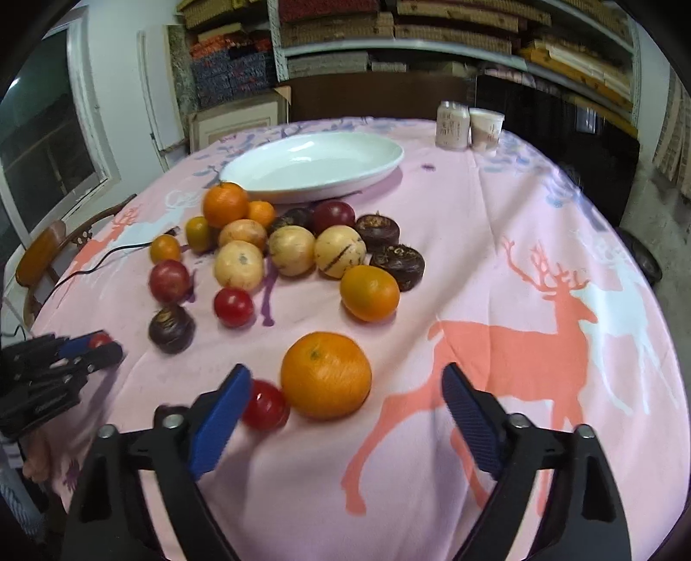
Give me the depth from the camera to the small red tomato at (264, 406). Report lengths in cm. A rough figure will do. 12cm from the camera.
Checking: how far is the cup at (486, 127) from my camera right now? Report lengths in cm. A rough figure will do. 38cm from the camera.
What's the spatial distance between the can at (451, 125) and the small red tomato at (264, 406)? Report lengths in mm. It comes to 513mm.
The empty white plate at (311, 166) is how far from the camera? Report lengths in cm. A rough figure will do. Roughly 37cm from the viewpoint.
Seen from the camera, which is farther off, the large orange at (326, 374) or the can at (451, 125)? The can sits farther back.
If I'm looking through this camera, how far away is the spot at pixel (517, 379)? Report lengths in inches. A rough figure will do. Somewhere near 5in.
